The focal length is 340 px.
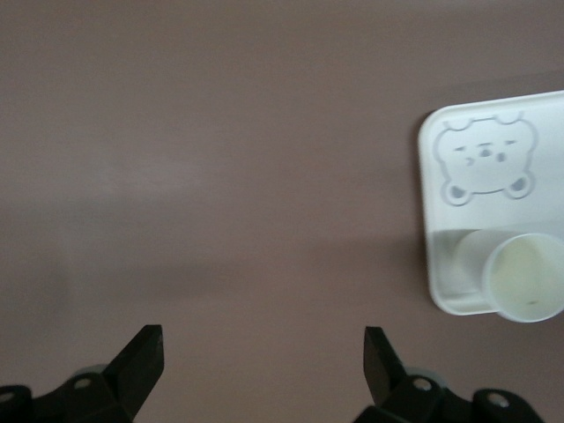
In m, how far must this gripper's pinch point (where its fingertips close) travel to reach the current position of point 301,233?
0.22

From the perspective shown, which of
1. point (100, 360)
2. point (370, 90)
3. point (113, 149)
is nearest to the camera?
point (370, 90)

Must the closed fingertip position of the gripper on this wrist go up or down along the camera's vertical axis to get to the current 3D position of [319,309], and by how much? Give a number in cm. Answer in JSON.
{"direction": "down", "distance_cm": 4.5}

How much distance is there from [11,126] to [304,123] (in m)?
0.33

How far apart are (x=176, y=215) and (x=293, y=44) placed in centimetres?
22.3

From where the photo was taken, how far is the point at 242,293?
391 millimetres

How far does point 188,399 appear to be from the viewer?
41.1 cm

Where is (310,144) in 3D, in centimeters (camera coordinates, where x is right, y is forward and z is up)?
(2.8, 36.6, 7.6)

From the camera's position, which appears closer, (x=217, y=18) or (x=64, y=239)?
(x=217, y=18)

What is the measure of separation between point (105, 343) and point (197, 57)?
34.9 cm

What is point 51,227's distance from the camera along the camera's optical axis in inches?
15.60

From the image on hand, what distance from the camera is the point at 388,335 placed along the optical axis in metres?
0.39

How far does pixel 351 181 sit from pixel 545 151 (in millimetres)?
200

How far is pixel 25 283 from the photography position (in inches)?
16.01

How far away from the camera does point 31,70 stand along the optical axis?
1.232 feet

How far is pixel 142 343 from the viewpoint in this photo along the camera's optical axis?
131 millimetres

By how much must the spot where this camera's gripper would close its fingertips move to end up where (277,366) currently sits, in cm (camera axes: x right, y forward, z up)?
(0.1, 23.4, -11.4)

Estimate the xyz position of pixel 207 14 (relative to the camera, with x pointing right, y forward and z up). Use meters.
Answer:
(-0.081, 0.357, 0.212)

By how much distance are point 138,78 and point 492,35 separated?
0.37 m

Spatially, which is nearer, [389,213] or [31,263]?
[389,213]

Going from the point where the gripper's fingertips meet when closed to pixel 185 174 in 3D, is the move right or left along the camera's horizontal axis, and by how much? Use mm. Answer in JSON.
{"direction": "left", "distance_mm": 100}

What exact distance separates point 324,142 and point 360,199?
0.239 ft

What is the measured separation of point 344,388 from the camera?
0.40 m

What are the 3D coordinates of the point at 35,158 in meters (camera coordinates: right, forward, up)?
(-0.285, 0.387, 0.065)

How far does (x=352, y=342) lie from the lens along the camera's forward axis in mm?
389

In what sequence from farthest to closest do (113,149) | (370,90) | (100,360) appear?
(100,360), (113,149), (370,90)

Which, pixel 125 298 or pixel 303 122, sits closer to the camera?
pixel 303 122
